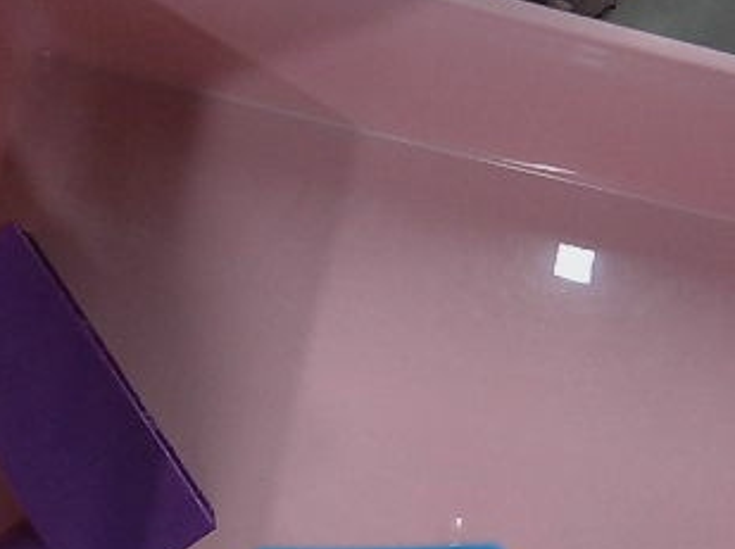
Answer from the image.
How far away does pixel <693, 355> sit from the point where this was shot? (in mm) 346
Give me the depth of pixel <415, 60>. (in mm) 274
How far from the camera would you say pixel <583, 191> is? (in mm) 345
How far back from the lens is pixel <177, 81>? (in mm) 322
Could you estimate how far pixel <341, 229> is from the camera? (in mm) 330
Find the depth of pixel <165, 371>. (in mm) 316
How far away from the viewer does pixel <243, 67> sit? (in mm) 303
